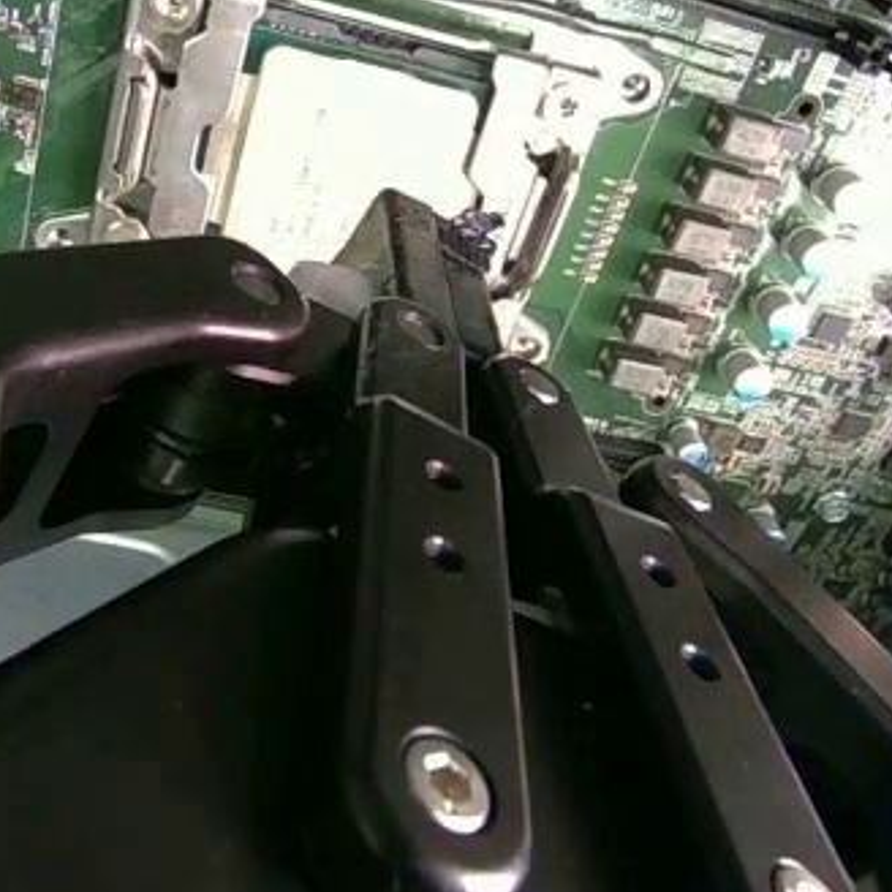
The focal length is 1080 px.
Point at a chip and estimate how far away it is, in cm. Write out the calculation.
Pixel: (335, 123)
Opposite edges: (239, 147), (470, 195)
Span in the image = sqrt((470 - 239)^2 + (195 - 147)^2) = 236 px
Actual span ≈ 4.2 cm
Distance from the camera = focal length * actual span / span in the image = 1080 * 4.2 / 236 = 19.2 cm
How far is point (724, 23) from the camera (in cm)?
18.4
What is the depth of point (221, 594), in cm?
8.1
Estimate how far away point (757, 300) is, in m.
0.213
